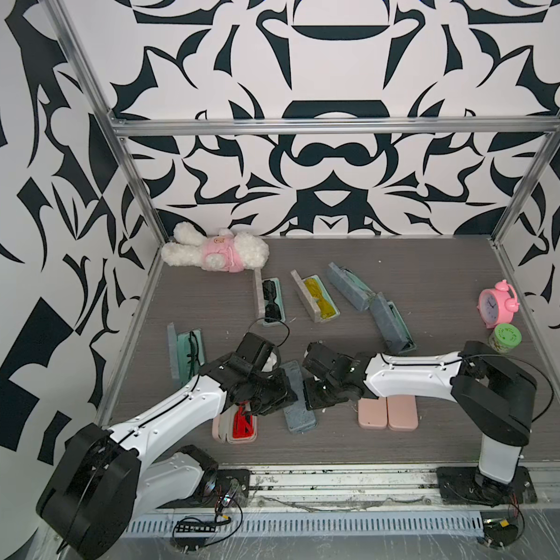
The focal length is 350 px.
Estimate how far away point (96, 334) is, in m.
0.91
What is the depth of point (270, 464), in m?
0.79
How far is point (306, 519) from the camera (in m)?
0.72
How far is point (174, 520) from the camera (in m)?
0.72
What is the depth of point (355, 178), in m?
1.09
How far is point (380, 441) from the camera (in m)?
0.81
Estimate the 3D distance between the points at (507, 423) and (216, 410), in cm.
43.2
